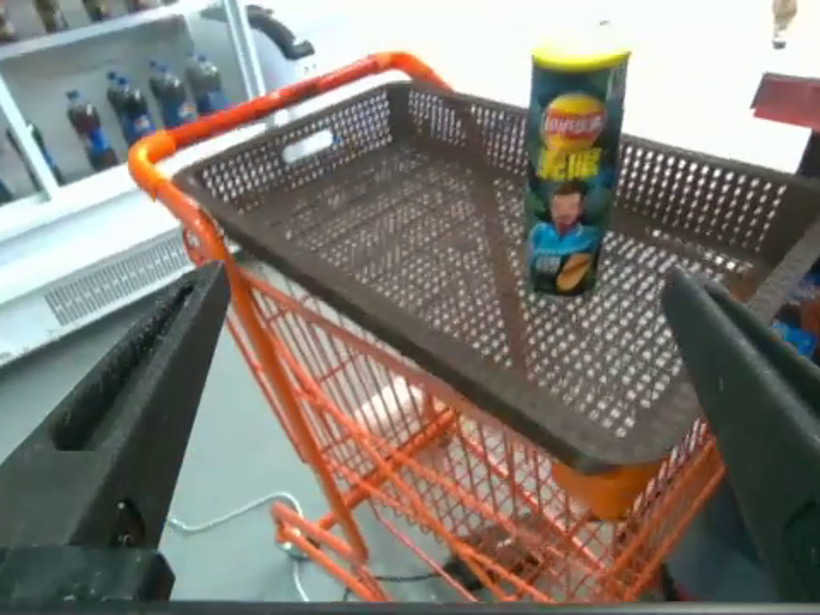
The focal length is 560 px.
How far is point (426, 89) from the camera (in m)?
0.720
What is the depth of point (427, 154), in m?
0.709
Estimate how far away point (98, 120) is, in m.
1.590
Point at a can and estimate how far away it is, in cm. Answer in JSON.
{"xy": [578, 79], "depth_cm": 38.3}
